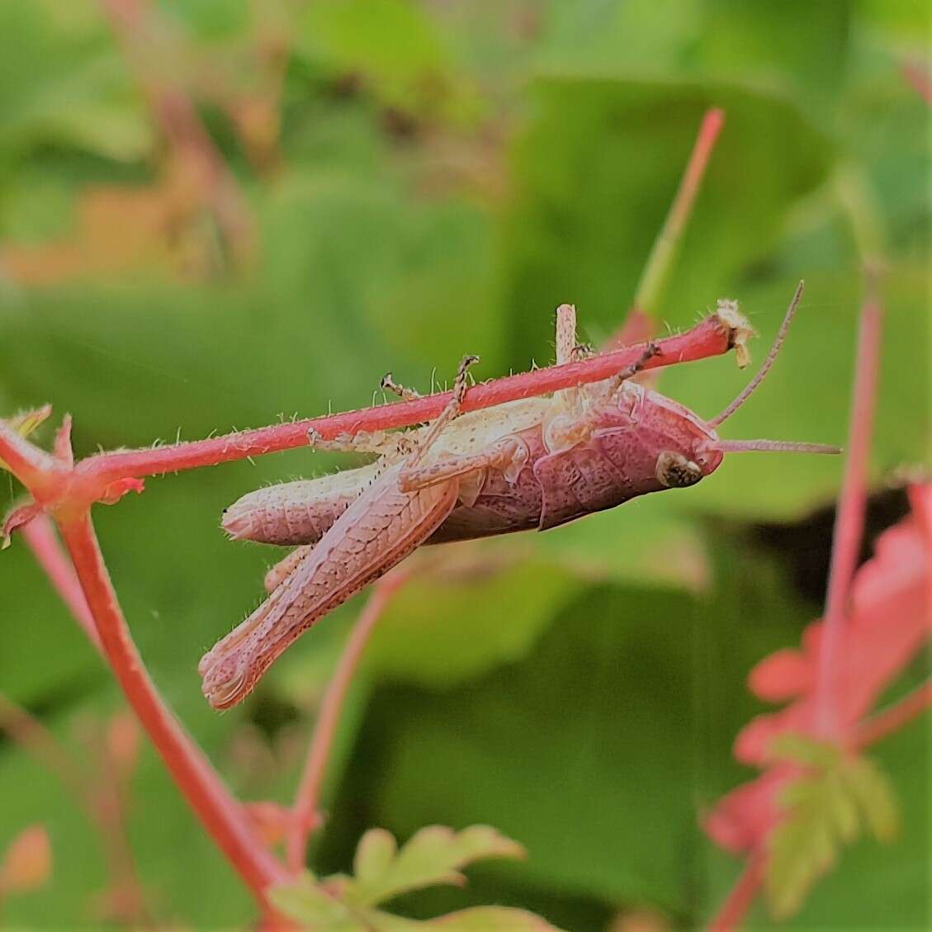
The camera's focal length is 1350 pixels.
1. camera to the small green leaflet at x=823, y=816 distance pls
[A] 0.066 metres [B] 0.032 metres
A
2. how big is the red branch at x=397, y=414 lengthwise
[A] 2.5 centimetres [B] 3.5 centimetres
A
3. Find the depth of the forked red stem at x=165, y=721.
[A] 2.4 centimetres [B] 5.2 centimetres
B
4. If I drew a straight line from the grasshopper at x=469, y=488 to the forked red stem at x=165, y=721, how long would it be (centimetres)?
1.5 centimetres
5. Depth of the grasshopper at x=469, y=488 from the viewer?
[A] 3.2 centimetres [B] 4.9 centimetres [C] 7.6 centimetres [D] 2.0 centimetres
B
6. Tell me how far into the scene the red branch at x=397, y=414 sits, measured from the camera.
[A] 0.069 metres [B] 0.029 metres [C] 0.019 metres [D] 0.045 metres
D
